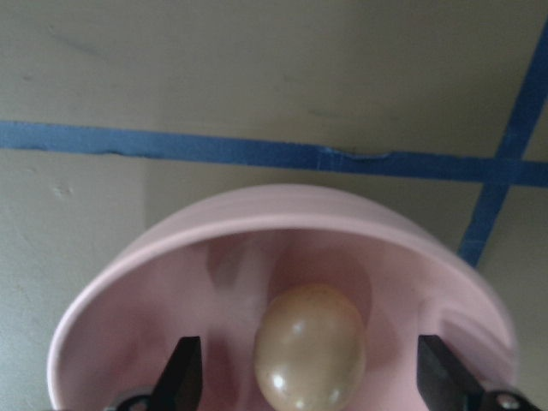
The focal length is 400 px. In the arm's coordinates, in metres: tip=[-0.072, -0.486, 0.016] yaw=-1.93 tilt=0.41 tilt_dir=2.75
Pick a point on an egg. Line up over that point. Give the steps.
Egg: at (309, 353)
Spot straight below the gripper: (306, 349)
Error right in the picture ≈ 0.000 m
Error up in the picture ≈ 0.017 m
Picture right, in the arm's axes = (cos(yaw), sin(yaw)) = (cos(-1.93), sin(-1.93)) = (-0.352, -0.936)
Picture up, in the arm's axes = (-sin(yaw), cos(yaw)) = (0.936, -0.352)
Move = error right × picture right + error up × picture up = 0.000 × (-0.352, -0.936) + 0.017 × (0.936, -0.352) = (0.016, -0.006) m
Target = tip + move = (-0.072, -0.486) + (0.016, -0.006) = (-0.056, -0.492) m
Length of the move = √(0.016² + (-0.006)²) = 0.017 m
Lined up before the move (within 0.02 m)? 0.017 < 0.02, so yes
